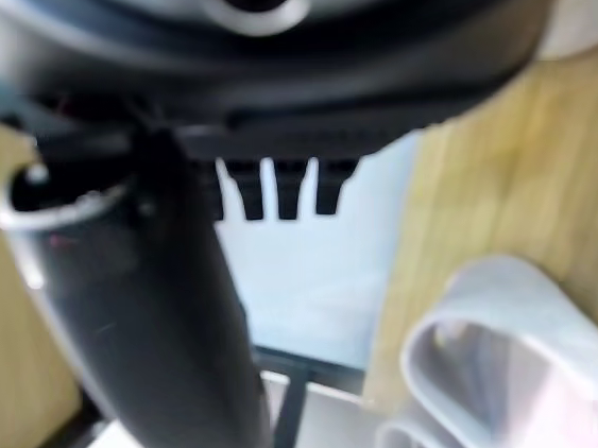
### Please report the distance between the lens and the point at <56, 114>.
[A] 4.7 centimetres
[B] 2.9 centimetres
[A] 4.7 centimetres

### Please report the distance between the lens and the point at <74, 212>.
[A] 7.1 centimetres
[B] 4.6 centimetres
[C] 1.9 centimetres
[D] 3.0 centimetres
[B] 4.6 centimetres

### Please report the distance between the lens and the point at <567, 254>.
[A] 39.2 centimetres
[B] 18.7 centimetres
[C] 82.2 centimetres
[B] 18.7 centimetres

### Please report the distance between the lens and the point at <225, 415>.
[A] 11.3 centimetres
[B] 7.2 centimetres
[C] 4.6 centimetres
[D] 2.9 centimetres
[B] 7.2 centimetres

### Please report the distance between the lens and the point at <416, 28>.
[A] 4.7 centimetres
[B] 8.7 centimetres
[A] 4.7 centimetres

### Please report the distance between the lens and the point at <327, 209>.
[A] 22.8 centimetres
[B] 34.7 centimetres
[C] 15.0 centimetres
[C] 15.0 centimetres

